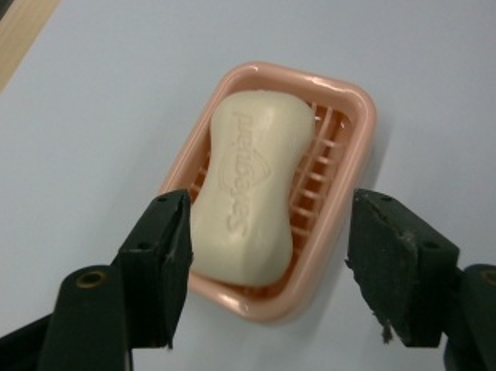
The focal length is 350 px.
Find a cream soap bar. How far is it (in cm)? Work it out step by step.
Position in the image: (263, 120)
Edges: (232, 283), (266, 91)
Span in the image = √((266 − 232)² + (283 − 91)²) = 195 px
Actual span ≈ 8.9 cm
Distance from the camera = focal length × actual span / span in the image = 350 × 8.9 / 195 = 16.0 cm
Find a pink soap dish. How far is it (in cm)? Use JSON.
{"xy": [253, 298], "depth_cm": 14.9}
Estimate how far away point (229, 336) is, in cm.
17.5
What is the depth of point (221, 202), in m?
0.150
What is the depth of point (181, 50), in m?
0.252
